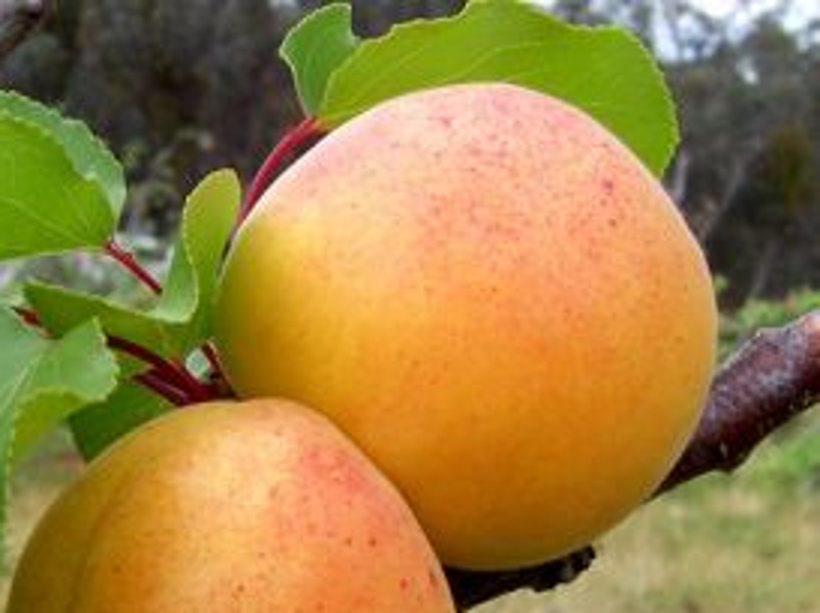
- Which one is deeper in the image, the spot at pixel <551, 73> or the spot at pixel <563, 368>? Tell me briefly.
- That's the spot at pixel <551, 73>.
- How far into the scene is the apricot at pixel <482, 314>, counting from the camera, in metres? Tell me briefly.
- 0.28 m, roughly.
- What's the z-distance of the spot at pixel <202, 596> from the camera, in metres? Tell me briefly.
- 0.27 m from the camera.
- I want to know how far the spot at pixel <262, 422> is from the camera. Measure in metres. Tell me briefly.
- It's about 0.28 m away.
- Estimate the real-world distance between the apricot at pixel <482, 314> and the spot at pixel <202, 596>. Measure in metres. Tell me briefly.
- Around 0.04 m, point to point.
